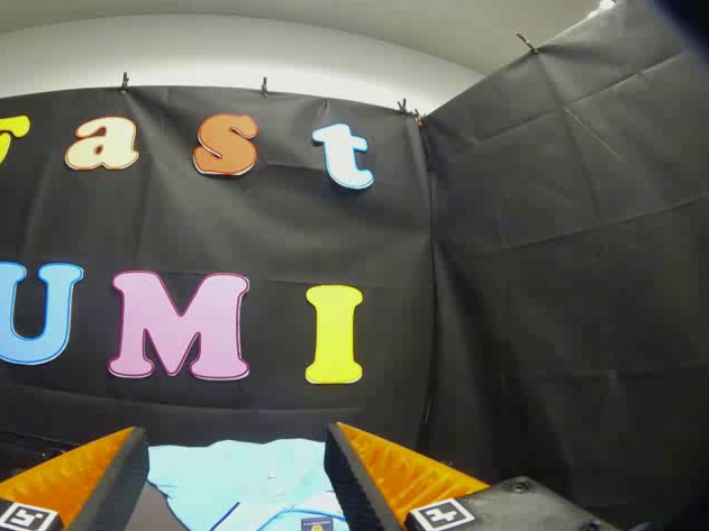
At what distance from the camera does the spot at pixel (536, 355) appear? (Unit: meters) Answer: Roughly 0.800 m from the viewpoint.
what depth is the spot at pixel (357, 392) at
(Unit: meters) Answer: I'd say 0.939 m.
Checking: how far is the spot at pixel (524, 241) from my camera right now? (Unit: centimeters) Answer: That's 90.5 cm.
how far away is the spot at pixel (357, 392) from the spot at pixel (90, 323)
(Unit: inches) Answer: I get 28.5 in.
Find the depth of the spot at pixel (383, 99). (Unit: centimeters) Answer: Depth: 141.0 cm.
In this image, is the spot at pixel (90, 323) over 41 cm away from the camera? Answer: yes
